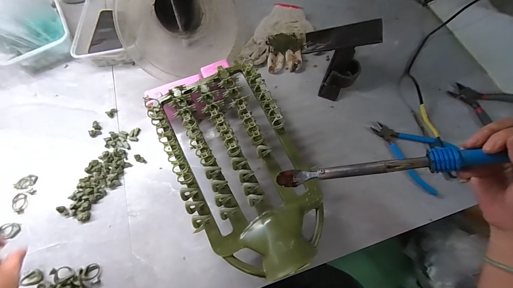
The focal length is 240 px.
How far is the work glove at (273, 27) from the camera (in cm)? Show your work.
Opposite edges: (299, 6), (270, 73)
Real size across the line of sight ≈ 16.8 cm
Apparent size = √((299 − 270)² + (73 − 6)²) = 73 px
Distance = focal length × real size ÷ apparent size = 240 × 16.8 ÷ 73 = 55.2 cm
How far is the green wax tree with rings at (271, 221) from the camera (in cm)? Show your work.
Opposite edges: (202, 78), (283, 278)
Real size across the line of sight ≈ 33.1 cm
Apparent size = √((283 − 202)² + (278 − 78)²) = 216 px
Distance = focal length × real size ÷ apparent size = 240 × 33.1 ÷ 216 = 36.8 cm
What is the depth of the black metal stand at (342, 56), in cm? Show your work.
Opposite edges: (336, 26), (335, 100)
Real size across the line of sight ≈ 14.2 cm
Apparent size = √((336 − 335)² + (100 − 26)²) = 74 px
Distance = focal length × real size ÷ apparent size = 240 × 14.2 ÷ 74 = 46.1 cm
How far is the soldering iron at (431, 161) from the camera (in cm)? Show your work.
Opposite edges: (277, 176), (508, 154)
Real size across the line of sight ≈ 26.9 cm
Apparent size = √((508 − 277)² + (176 − 154)²) = 232 px
Distance = focal length × real size ÷ apparent size = 240 × 26.9 ÷ 232 = 27.8 cm
